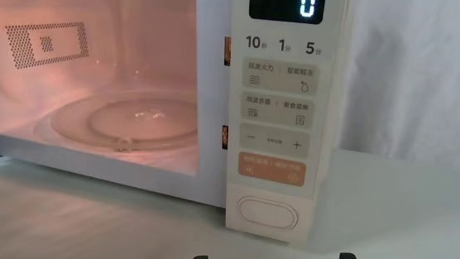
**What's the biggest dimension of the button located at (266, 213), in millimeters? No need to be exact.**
57 millimetres.

